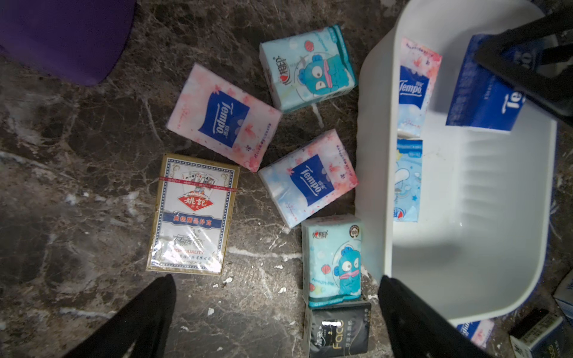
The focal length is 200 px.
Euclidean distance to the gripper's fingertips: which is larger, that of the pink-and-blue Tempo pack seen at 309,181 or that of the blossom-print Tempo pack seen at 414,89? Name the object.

blossom-print Tempo pack

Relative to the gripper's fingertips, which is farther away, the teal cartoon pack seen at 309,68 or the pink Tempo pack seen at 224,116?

teal cartoon pack

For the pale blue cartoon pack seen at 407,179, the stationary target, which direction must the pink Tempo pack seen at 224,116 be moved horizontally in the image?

right

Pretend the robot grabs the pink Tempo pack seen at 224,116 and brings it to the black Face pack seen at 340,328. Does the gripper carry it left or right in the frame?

right

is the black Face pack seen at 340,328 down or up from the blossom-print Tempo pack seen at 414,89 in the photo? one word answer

down

